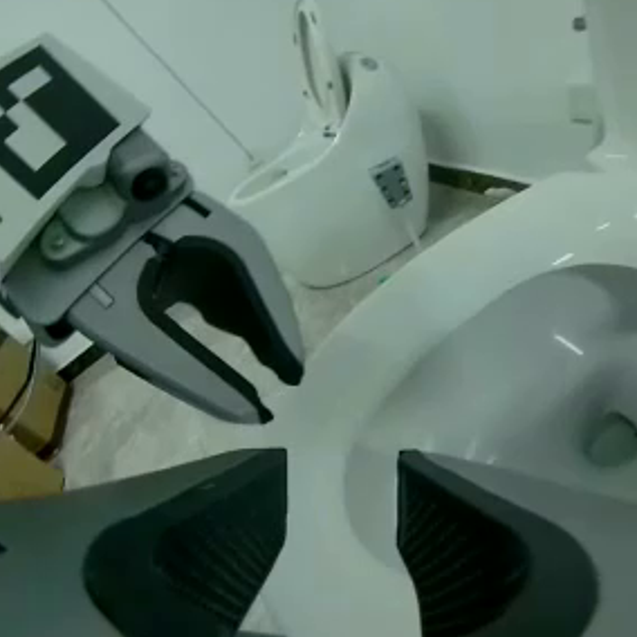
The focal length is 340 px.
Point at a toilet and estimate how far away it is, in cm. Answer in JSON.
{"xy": [337, 202], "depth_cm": 94.8}
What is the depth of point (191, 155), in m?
1.49
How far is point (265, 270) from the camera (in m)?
0.18
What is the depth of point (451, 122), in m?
1.08
